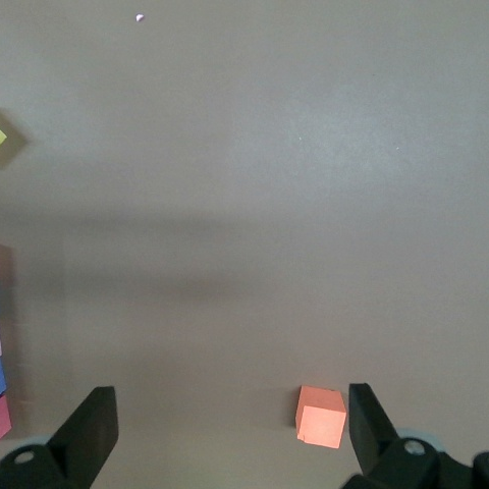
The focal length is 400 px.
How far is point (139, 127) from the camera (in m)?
0.553
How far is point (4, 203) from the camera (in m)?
0.577
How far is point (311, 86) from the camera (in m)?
0.537
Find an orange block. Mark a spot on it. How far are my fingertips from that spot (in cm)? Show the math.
Where the fingertips would meet: at (234, 389), depth ≈ 16.4 cm
Orange block: at (322, 410), depth ≈ 56.2 cm
Forward = object depth − fingertip depth = 56.2 − 16.4 = 39.8 cm
Right of the fingertips ≈ 10.0 cm
Down from the fingertips ≈ 17.5 cm
Total distance = √(forward² + right² + down²) = √(39.8² + 10.0² + 17.5²) = 44.6 cm
